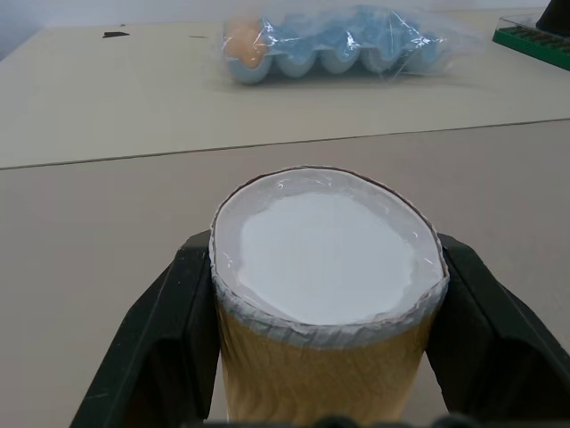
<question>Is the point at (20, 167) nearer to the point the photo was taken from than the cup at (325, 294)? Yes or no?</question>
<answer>No</answer>
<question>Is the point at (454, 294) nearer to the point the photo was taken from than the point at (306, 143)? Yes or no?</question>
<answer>Yes</answer>
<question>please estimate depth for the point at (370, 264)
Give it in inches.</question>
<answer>2.9</answer>
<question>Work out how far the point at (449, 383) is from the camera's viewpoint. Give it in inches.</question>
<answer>2.8</answer>
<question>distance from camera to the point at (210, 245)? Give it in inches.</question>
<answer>3.1</answer>
